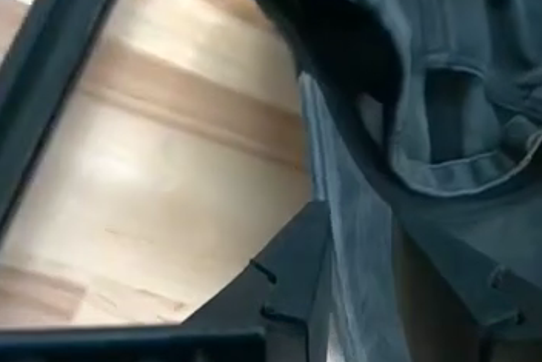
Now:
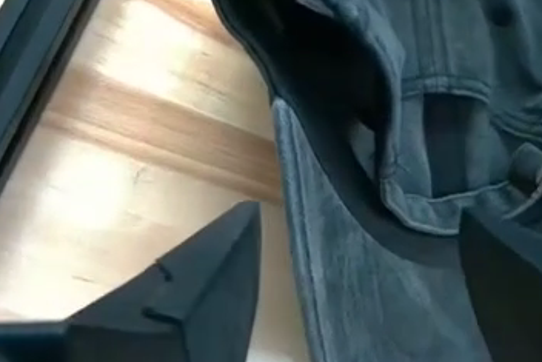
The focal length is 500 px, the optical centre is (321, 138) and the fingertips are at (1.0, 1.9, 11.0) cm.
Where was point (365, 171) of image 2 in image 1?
[373, 139]
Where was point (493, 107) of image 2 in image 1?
[488, 82]
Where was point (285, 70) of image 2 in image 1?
[310, 48]
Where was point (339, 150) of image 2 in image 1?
[352, 120]
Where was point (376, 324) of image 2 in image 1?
[382, 270]
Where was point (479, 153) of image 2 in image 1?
[474, 123]
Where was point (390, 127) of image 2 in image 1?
[399, 100]
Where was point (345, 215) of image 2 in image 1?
[359, 178]
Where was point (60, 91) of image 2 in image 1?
[94, 62]
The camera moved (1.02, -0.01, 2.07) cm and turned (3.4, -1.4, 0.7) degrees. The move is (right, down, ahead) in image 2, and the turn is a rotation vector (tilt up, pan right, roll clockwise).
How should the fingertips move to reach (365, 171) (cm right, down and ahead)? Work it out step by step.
In image 1: (373, 139)
Lens distortion: small
With the camera's turn undone = (373, 139) rotated by (-3.4, 1.4, -0.7) degrees = (386, 168)
Shift in x = 386 - 365 = 21 px
Pixels from centre = 386 - 321 = 65 px
Depth = (focal length * move right - pixels from centre * move ahead) / shift = (500 * 1.02 - 65 * 2.07) / 21 = (510 - 134.55) / 21 = 375.45 / 21 = 17.9 cm
Right of the camera = (x - centre x) * depth / focal length = (365 - 321) * 17.9 / 500 = 1.6 cm
Down from the camera = (y - centre y) * depth / focal length = (171 - 138) * 17.9 / 500 = 1.2 cm
Offset = (right, down, depth) - fingertips = (1.6, 1.2, 17.9) - (1.0, 1.9, 11.0) = (0.6, -0.7, 6.9) cm
If I closed now, would that point be between the fingertips? no
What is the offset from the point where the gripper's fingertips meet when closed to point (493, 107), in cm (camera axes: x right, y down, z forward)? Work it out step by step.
In image 1: (488, 82)
Lens distortion: small
With the camera's turn undone = (488, 82) rotated by (-3.4, 1.4, -0.7) degrees = (500, 109)
Shift in x = 500 - 493 = 7 px, too small to triangulate
Estimated depth: about 21.4 cm
Right of the camera = (x - centre x) * depth / focal length = (493 - 321) * 21.4 / 500 = 7.4 cm
Down from the camera = (y - centre y) * depth / focal length = (107 - 138) * 21.4 / 500 = -1.3 cm
Offset = (right, down, depth) - fingertips = (7.4, -1.3, 21.4) - (1.0, 1.9, 11.0) = (6.4, -3.2, 10.4) cm
If I closed now, would that point be between the fingertips? no
